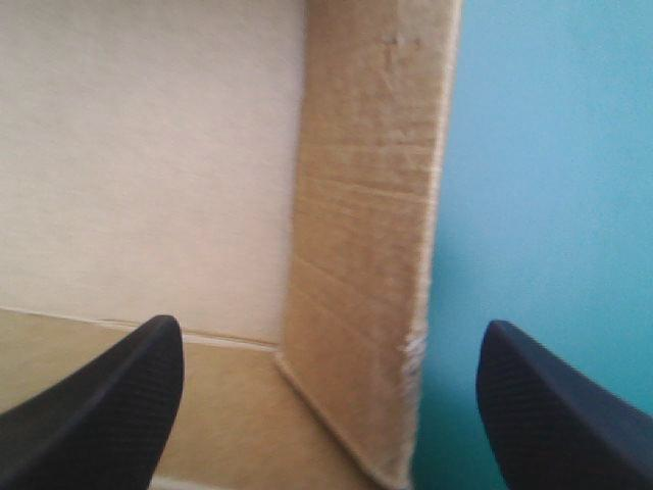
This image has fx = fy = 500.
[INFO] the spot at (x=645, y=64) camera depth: 227 mm.
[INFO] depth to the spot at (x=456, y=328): 246 mm.
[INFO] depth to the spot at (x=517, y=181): 238 mm.
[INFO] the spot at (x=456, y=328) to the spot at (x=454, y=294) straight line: 17 mm.
